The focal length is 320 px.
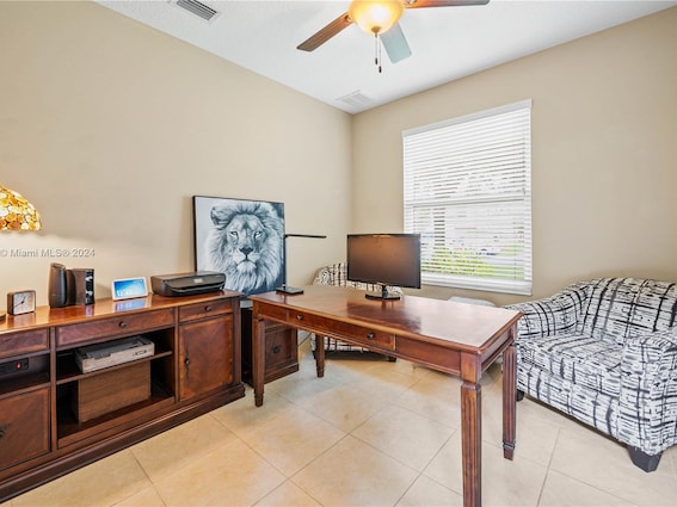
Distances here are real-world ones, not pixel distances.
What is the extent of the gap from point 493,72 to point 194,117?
9.42 feet

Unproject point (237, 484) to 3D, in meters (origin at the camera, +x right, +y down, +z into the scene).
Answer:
(-0.52, 1.17, 1.57)

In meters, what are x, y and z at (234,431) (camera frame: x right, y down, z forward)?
(-0.67, 1.15, 2.00)

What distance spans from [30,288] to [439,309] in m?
2.52

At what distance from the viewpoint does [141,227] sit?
2.34 meters

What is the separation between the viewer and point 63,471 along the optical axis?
1591 mm

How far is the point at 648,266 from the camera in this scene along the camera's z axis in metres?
2.56

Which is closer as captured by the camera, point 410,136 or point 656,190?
point 656,190

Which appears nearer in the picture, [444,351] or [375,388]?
[444,351]

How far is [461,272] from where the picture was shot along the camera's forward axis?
345 centimetres

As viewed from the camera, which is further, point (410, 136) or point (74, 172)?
point (410, 136)

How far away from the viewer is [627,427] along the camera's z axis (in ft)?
5.93

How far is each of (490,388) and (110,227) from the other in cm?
313

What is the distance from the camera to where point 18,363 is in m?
1.59

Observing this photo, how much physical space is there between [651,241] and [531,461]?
1966 millimetres

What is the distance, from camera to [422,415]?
2.22 metres

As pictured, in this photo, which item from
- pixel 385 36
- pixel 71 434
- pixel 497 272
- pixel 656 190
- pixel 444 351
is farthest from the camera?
pixel 497 272

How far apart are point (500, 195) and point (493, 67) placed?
4.11 ft

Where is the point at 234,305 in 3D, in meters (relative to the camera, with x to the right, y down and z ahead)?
(-0.79, 0.40, 2.35)

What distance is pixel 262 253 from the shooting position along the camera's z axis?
10.2ft

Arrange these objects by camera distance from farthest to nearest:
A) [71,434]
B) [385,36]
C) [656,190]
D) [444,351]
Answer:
[656,190] > [385,36] > [71,434] > [444,351]

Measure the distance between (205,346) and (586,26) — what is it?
383 cm

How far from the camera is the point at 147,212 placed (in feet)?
7.79
